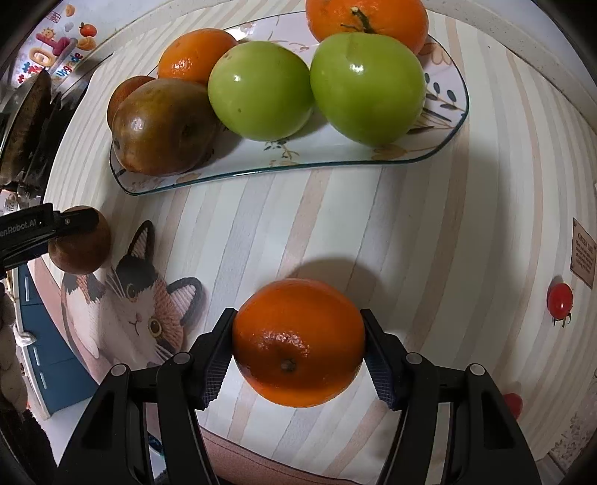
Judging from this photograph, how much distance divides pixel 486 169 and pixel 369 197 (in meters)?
0.092

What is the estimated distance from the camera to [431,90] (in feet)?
0.337

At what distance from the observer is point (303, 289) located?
0.095 meters

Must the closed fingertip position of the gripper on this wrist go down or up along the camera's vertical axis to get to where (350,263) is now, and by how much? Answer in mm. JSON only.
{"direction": "up", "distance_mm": 31}

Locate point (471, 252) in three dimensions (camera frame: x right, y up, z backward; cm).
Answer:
(10.6, 0.1, -11.2)

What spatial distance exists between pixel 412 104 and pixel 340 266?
3.61 inches

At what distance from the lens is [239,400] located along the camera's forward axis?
137 millimetres

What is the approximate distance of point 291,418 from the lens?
129mm

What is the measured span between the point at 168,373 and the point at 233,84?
0.116m

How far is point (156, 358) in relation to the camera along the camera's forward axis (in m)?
0.153

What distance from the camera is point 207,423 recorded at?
0.467ft

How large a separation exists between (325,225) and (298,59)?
9.3 centimetres

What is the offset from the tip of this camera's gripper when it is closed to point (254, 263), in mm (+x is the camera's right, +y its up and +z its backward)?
(-27, 31, -8)

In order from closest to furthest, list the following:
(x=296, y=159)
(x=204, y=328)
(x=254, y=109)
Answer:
(x=254, y=109), (x=296, y=159), (x=204, y=328)

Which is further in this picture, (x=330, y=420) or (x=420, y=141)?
(x=330, y=420)

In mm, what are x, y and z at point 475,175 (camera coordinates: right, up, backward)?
(117, 51, -111)

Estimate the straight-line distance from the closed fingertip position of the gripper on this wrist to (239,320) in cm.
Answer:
4.5

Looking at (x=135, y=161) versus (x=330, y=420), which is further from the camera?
(x=330, y=420)

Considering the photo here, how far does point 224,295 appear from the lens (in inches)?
5.55

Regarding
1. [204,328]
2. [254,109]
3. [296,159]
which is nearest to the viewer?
[254,109]

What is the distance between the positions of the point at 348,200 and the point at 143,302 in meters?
0.173

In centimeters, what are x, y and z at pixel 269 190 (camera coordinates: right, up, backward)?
(-1.7, 3.8, -13.7)

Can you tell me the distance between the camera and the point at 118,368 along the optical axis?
0.190ft

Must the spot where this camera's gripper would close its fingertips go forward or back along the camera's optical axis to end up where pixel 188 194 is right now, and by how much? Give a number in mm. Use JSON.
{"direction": "forward", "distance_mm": 20}

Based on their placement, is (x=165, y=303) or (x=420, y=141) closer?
(x=420, y=141)

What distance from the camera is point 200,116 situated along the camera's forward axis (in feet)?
0.323
